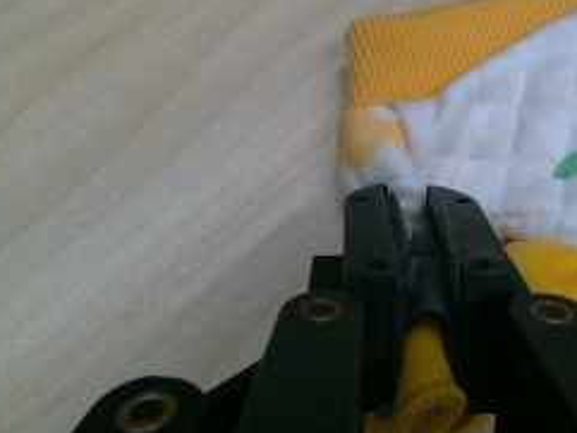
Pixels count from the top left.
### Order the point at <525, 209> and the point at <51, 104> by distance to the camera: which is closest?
the point at <525, 209>

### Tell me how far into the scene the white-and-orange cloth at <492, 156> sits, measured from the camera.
10.4 cm

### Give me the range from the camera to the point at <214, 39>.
13.2 cm

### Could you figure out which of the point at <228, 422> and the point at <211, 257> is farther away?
the point at <211, 257>

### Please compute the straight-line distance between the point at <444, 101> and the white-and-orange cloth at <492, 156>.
1.7 cm

